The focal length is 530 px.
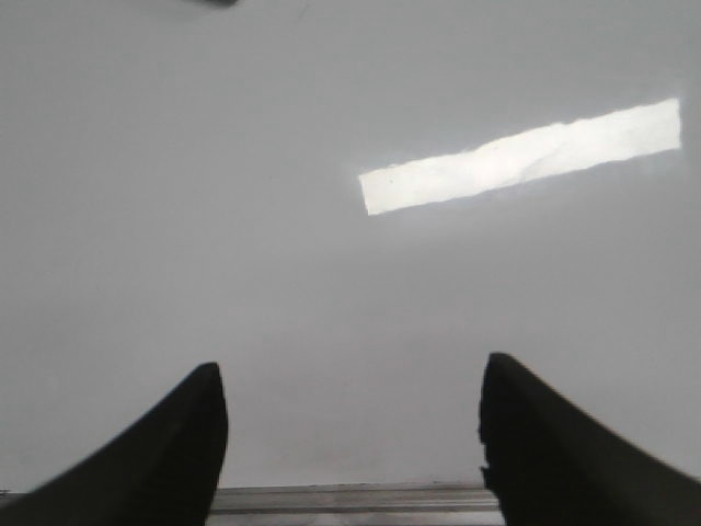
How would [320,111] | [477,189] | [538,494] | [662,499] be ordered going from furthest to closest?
[320,111] > [477,189] > [538,494] > [662,499]

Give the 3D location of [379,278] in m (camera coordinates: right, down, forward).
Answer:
(0.013, 0.015, 0.287)

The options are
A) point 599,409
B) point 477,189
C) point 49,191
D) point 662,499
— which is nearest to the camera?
point 662,499

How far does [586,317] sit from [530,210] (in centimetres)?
5.9

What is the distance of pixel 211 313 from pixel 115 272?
7.1 cm

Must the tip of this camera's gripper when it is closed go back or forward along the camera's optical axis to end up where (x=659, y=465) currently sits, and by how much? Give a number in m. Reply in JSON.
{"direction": "back", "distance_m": 0.042}

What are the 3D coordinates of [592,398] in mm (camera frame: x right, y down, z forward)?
(109, 68, 249)

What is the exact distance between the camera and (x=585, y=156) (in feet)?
0.909

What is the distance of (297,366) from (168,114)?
0.187m

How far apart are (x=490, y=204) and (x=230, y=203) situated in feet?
0.493

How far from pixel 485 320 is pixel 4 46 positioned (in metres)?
0.402

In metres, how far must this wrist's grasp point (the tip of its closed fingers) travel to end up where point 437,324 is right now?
0.162

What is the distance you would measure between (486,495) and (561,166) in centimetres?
16.4

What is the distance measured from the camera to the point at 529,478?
3.61 inches

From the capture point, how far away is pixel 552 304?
263 mm

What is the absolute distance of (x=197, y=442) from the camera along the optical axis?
0.317ft

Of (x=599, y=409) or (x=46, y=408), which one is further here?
(x=46, y=408)

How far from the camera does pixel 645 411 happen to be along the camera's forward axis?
0.797ft

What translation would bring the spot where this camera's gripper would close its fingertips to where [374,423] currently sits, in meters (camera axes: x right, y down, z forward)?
(0.009, 0.054, 0.152)

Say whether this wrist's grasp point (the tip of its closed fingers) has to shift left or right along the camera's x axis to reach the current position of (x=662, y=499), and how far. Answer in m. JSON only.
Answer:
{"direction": "right", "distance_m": 0.036}

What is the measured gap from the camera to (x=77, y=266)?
33.4cm

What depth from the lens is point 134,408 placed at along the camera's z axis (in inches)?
11.82

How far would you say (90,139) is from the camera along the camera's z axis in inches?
14.14

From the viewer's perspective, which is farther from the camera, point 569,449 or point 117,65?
point 117,65

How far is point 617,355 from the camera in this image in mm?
251

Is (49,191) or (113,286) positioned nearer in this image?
(113,286)

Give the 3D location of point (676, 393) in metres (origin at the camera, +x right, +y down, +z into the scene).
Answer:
(0.144, 0.064, 0.242)
